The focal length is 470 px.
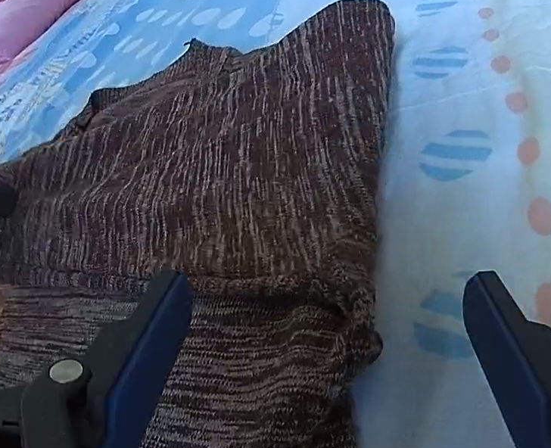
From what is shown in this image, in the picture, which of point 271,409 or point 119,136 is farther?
point 119,136

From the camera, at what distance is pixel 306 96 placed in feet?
0.72

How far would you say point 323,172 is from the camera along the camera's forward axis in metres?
0.18

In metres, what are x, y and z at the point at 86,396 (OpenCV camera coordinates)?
(-0.033, 0.031, 0.073)

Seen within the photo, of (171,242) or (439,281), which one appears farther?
(171,242)

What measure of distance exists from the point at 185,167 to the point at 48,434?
0.18 meters

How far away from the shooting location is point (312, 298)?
0.494 feet

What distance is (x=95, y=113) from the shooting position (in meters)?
0.38

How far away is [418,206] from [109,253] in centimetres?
14.8

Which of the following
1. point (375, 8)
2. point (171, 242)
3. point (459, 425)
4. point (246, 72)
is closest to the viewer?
point (459, 425)

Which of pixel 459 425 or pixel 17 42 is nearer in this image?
pixel 459 425

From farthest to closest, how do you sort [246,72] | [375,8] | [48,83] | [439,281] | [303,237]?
[48,83] → [246,72] → [375,8] → [303,237] → [439,281]

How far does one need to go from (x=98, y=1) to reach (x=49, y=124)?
1.838ft

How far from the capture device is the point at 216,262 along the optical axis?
18.3 centimetres

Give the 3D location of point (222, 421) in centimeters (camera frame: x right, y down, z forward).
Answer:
(-1.8, 6.4, 14.0)

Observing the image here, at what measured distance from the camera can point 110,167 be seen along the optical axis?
0.27 meters

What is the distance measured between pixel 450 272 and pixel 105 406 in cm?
11.1

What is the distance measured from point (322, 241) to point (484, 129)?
8.2 cm

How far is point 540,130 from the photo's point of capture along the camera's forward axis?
15.7 cm

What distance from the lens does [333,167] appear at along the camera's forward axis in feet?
0.60

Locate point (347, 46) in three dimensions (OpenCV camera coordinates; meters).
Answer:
(0.036, -0.091, 0.225)

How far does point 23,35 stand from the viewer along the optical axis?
1031mm

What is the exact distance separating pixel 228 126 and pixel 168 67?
16.6 centimetres
